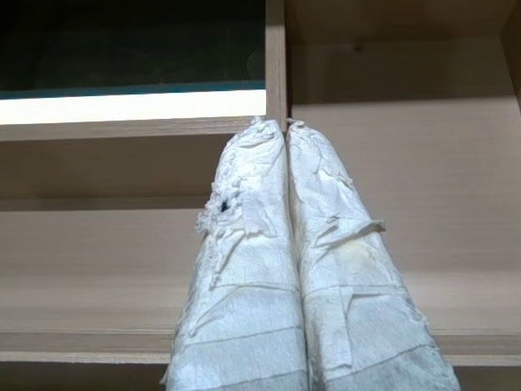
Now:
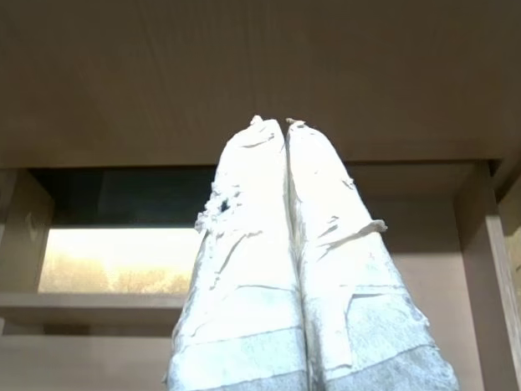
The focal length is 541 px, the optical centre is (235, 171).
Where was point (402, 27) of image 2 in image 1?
out of view
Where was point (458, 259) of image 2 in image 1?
[515, 104]
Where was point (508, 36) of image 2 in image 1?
out of view
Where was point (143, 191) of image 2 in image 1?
[96, 49]
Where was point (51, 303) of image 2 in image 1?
out of view
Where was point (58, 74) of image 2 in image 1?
out of view
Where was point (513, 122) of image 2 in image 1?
out of view
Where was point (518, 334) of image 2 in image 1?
out of view
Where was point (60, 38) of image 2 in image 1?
out of view
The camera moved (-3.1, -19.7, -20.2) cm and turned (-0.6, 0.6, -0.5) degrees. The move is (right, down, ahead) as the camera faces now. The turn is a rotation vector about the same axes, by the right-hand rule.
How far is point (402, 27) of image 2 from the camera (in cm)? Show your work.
Match in image 1: out of view, so can't triangulate
Depth ≈ 44.0 cm
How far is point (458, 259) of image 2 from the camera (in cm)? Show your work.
Match in image 1: (515, 104)
Lens distortion: small
With the camera's turn undone = (515, 104) rotated by (0.6, -0.6, 0.5) degrees = (509, 101)
Shift in y = 101 − 259 = -158 px
Pixels from centre = 101 − 171 = -70 px
Depth = (focal length × move down − pixels from centre × move ahead) / shift = (541 × (-19.7) − (-70) × (-20.2)) / (-158) = (-10657.7 − 1414) / (-158) = -12071.7 / (-158) = 76.4 cm
